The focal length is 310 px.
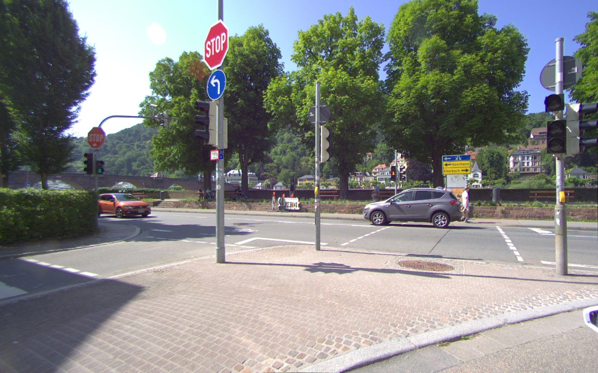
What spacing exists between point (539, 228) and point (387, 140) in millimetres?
13684

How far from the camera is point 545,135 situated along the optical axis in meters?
5.40

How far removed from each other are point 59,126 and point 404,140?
20.8 metres

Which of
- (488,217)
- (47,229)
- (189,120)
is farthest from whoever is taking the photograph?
(189,120)

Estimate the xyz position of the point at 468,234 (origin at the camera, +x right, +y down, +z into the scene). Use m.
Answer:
(5.55, 1.46, 10.19)

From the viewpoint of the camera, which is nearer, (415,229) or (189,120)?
(415,229)

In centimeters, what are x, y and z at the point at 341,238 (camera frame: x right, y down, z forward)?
(123, 150, 951)

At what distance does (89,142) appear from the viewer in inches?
500

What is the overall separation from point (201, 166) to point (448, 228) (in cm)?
2709

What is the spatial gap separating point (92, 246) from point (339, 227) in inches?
325

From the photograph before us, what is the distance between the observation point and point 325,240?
931cm

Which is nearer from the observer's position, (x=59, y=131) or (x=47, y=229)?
(x=47, y=229)

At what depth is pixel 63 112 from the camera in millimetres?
13644

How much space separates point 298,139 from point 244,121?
18.1 ft

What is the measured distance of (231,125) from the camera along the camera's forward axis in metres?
28.0

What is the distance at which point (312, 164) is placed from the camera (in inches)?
303

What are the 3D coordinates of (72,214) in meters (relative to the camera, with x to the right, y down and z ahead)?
(-7.71, 0.82, 10.35)

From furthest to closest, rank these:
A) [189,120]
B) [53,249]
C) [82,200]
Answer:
[189,120] > [82,200] > [53,249]

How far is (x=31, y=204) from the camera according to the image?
30.3 feet

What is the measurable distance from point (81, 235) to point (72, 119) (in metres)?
6.50

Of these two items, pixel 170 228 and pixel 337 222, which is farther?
pixel 337 222

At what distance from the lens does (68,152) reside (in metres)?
13.9

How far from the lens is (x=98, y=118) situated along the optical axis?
12.9 m
